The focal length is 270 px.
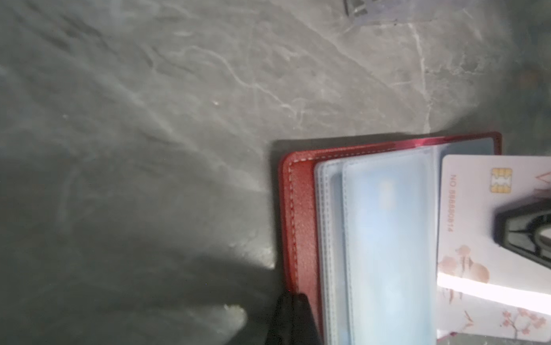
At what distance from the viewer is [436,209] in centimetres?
12.8

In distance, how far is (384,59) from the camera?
0.387 feet

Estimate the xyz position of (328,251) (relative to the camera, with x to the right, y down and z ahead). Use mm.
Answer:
(20, 28, 101)

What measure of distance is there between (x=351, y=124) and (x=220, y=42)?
2.37 inches

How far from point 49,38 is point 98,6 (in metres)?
0.01

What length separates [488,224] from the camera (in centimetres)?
12.0

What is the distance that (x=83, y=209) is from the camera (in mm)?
76

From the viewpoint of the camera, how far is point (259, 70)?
93mm

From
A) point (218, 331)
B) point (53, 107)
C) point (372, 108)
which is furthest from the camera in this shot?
point (372, 108)

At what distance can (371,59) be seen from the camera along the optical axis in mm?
114

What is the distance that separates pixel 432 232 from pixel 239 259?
0.316 ft

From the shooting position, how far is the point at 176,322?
87 mm

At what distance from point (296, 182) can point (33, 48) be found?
80mm

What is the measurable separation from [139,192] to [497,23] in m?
0.23

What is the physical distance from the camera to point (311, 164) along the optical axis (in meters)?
0.10

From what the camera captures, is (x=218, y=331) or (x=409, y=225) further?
(x=409, y=225)

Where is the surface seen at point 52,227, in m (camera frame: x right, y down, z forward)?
(-0.056, 0.013, 0.073)

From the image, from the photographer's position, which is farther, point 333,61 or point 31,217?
point 333,61

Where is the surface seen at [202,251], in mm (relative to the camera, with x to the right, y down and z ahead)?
(-23, 24, 89)

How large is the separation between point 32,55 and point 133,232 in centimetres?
4.9

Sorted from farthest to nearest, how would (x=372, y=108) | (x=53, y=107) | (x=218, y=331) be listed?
(x=372, y=108), (x=218, y=331), (x=53, y=107)

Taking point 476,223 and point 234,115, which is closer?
point 234,115

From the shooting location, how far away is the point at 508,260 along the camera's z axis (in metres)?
0.12
